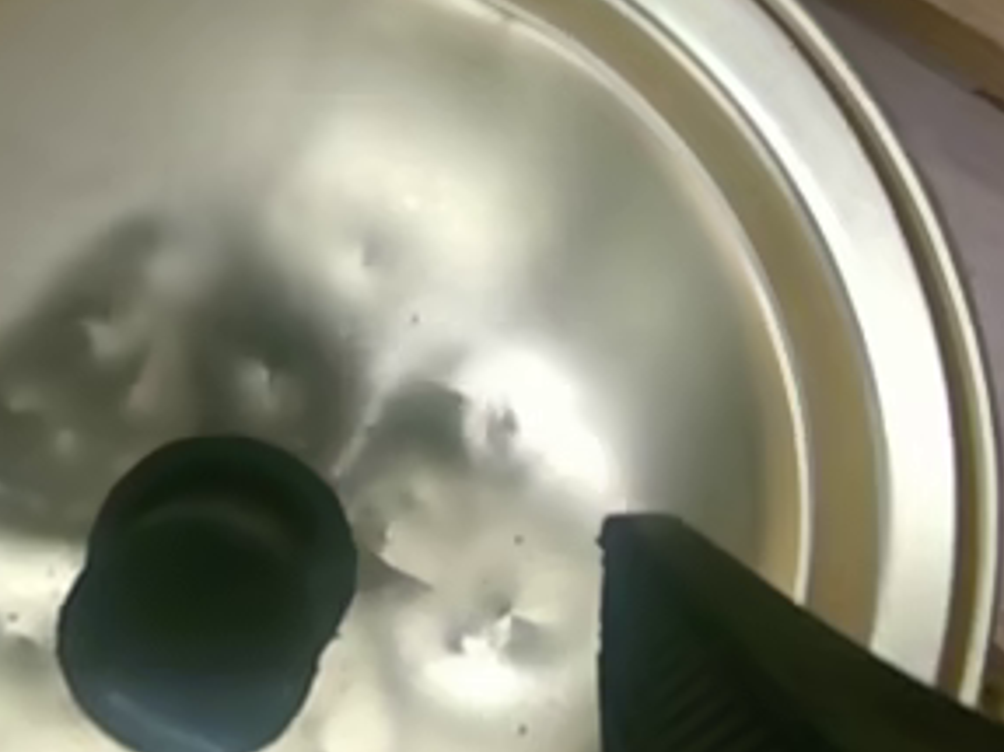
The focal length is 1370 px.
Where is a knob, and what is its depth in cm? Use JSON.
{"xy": [208, 582], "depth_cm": 12.0}
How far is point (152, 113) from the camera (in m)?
0.143
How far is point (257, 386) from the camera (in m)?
0.145
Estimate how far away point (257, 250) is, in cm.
14.4
